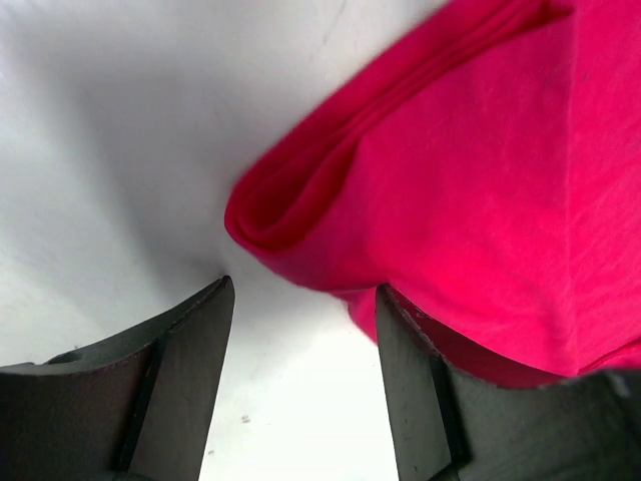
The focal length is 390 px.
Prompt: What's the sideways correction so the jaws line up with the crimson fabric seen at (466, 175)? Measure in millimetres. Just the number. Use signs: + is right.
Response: 62

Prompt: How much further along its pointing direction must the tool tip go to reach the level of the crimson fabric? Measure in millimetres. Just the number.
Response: 36

